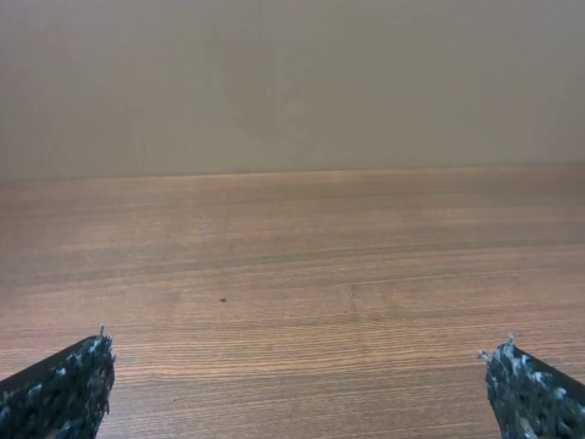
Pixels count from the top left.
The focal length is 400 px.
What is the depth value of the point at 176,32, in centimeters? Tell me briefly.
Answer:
The range from the camera to the point at 176,32 is 52 cm.
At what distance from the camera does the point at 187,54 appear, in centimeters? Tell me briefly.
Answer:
The distance from the camera to the point at 187,54 is 54 cm.
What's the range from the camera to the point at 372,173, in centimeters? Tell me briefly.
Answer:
From the viewpoint of this photo, the point at 372,173 is 61 cm away.
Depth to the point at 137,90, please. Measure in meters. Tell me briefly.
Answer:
From where the picture was taken, the point at 137,90 is about 0.56 m away.
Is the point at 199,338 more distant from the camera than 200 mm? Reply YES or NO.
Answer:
YES
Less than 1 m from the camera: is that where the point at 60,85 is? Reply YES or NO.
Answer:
YES
